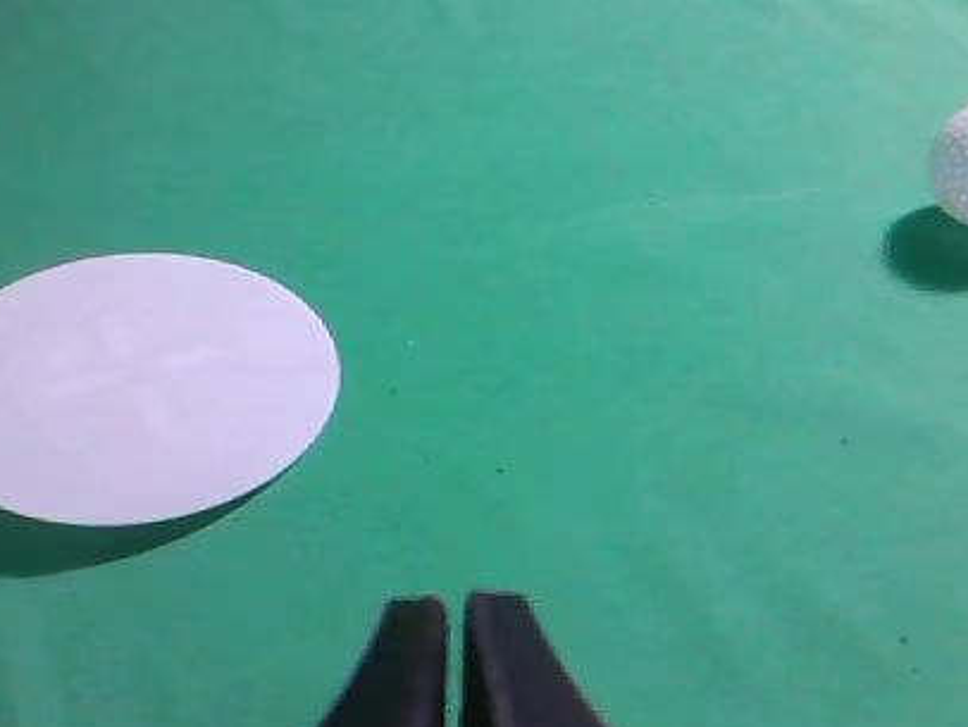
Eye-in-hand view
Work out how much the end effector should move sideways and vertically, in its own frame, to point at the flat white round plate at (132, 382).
Left by 9.4 centimeters and down by 5.3 centimeters.

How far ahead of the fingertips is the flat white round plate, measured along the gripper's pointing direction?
22.0 centimeters.

